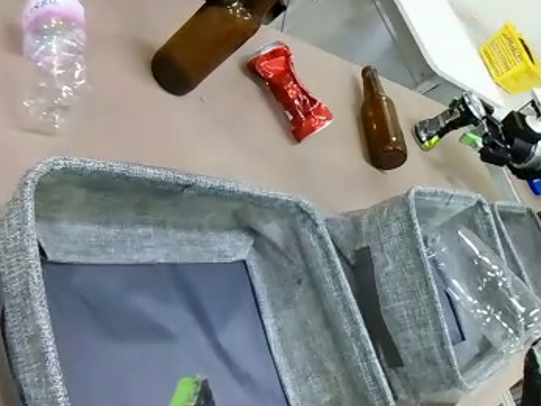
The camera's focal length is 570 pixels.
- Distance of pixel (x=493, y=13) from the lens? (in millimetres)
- 2522 mm.
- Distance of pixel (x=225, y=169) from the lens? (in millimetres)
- 566 mm.
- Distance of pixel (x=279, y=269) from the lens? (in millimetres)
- 512 mm.
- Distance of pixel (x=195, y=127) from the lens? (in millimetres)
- 561 mm.
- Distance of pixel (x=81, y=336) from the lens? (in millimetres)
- 360 mm.
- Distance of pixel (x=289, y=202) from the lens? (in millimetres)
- 479 mm.
